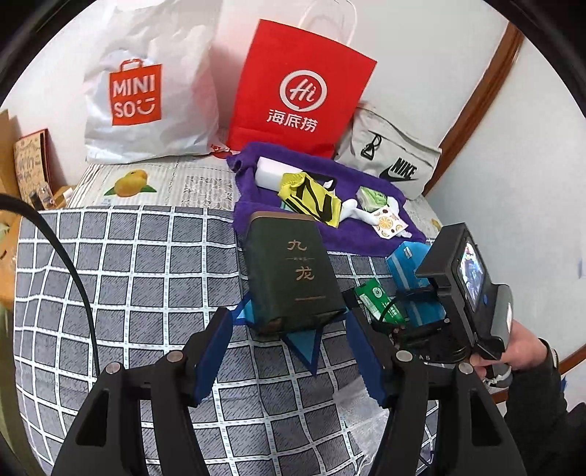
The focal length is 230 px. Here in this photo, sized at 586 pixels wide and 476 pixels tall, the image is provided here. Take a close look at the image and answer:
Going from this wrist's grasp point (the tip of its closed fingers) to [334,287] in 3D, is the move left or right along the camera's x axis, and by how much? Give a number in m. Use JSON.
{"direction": "right", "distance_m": 0.044}

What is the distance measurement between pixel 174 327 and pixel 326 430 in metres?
0.186

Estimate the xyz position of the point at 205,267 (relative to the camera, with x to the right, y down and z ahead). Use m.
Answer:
(-0.092, 0.014, 0.236)

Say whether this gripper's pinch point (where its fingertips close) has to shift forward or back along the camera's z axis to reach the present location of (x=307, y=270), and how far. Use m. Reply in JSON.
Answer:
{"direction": "forward", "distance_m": 0.081}

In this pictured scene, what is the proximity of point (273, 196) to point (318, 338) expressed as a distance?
223 mm

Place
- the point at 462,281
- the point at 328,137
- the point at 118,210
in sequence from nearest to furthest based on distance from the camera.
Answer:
the point at 462,281 < the point at 118,210 < the point at 328,137

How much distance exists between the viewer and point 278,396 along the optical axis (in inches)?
7.32

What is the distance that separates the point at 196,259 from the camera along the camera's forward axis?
9.32 inches

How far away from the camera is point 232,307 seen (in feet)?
0.732

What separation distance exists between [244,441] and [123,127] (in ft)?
1.356

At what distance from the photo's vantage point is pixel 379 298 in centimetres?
30.6

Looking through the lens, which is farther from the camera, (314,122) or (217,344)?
(314,122)

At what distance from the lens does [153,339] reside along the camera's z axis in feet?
0.578

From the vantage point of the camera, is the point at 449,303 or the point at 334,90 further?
the point at 334,90

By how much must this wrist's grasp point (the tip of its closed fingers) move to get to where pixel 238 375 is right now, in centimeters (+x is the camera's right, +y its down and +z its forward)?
(-4.6, 7.7, 5.2)

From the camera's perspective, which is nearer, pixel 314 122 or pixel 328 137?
pixel 314 122

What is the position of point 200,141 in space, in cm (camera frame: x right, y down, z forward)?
(-15.0, -19.4, 32.8)

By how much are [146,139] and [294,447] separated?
43.0cm

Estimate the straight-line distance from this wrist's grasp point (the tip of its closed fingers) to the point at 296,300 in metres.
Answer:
0.060

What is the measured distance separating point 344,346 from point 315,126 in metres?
0.384

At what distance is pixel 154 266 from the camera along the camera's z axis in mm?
216

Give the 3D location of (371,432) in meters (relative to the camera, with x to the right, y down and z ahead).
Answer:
(0.093, 0.202, 0.182)

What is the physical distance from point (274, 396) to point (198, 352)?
0.479 ft

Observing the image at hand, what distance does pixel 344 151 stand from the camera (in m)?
0.464

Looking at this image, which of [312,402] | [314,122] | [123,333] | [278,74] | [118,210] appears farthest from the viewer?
[314,122]

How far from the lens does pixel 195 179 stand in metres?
0.324

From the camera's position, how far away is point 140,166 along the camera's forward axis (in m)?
0.297
